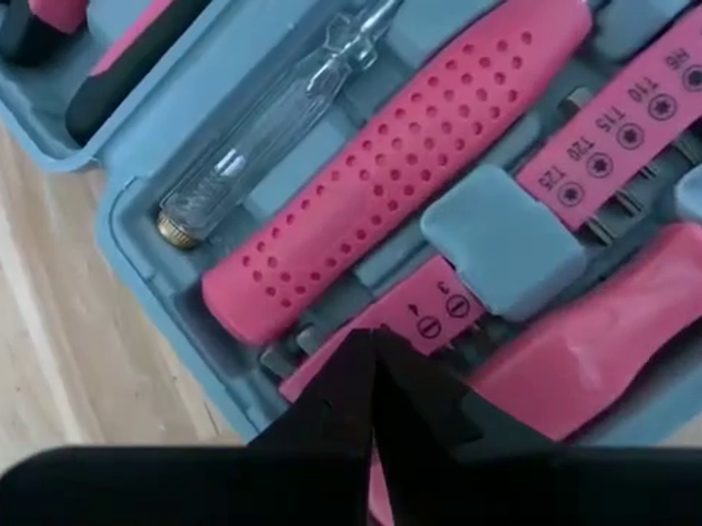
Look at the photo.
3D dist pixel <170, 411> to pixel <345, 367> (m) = 0.078
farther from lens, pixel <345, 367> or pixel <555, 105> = pixel <555, 105>
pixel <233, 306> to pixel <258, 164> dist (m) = 0.033
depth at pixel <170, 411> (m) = 0.135
